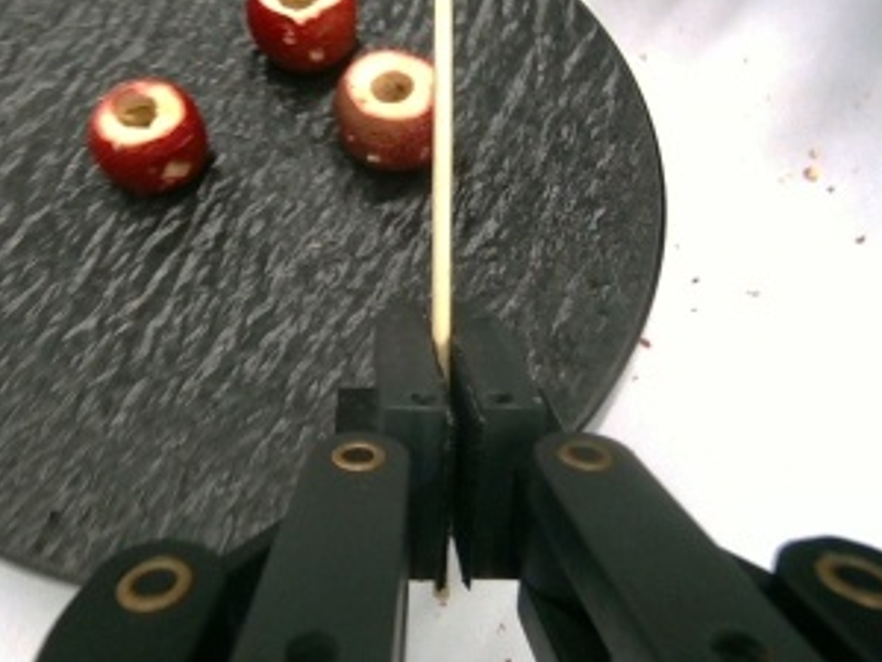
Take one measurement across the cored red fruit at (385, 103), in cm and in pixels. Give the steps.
Physical size ≈ 3.0 cm
Edge pixels: (385, 51), (385, 169)
Size in pixels = 169 - 51 = 118 px
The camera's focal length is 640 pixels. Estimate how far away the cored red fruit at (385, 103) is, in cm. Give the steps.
Distance from the camera = focal length * physical size / size in pixels = 640 * 3.0 / 118 = 16.3 cm
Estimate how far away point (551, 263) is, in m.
0.152
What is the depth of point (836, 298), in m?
0.165
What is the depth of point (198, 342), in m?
0.150
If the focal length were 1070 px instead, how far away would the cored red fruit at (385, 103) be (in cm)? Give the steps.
Distance from the camera = focal length * physical size / size in pixels = 1070 * 3.0 / 118 = 27.2 cm
